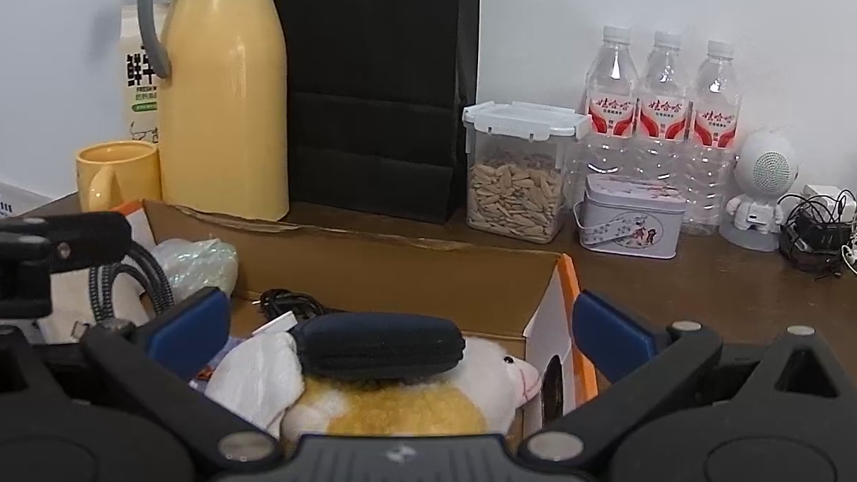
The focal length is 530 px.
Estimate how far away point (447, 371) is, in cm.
23.3
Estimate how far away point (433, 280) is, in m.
0.353
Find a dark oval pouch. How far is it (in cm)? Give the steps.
Location: (378, 347)
Edges: (296, 347), (463, 351)
Size in pixels = sqrt((463 - 296)^2 + (351 - 347)^2) = 167 px
True size ≈ 7.4 cm
Depth = focal length * true size / size in pixels = 530 * 7.4 / 167 = 23.5 cm
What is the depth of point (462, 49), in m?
0.552
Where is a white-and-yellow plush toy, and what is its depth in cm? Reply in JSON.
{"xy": [396, 407], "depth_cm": 20.8}
